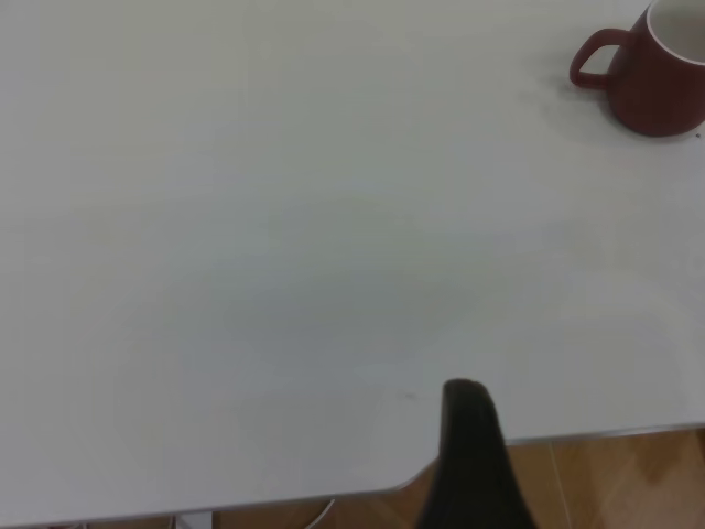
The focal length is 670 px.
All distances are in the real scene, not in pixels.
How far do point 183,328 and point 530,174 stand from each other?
30.5 cm

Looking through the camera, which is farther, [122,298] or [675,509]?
[675,509]

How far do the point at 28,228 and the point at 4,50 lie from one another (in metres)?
0.19

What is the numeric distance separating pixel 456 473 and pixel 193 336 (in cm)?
42.3

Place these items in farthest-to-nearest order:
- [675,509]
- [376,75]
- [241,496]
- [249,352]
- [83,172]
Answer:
[675,509], [376,75], [83,172], [249,352], [241,496]

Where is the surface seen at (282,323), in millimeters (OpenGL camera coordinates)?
(-58, -38, -503)

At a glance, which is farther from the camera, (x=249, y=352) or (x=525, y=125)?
(x=525, y=125)

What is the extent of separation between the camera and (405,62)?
2.010 feet

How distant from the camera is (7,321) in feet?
1.64

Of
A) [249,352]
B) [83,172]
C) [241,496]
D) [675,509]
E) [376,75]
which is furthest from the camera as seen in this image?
[675,509]

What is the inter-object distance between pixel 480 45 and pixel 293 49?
0.561 feet

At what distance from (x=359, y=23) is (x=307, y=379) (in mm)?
344

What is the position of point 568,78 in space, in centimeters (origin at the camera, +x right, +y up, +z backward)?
(18.6, 17.3, -60.6)

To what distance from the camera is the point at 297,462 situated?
460mm

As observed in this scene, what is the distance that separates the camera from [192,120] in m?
0.58

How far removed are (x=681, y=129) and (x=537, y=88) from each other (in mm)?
124

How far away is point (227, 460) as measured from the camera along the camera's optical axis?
46.0 centimetres

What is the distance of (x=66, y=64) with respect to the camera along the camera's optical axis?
606 mm

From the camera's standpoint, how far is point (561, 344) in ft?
1.64

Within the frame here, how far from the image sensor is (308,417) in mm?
473

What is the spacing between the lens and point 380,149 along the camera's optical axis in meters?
0.57

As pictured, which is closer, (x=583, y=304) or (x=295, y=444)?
(x=295, y=444)

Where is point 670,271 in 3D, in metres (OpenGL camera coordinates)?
(0.239, 0.001, -0.525)
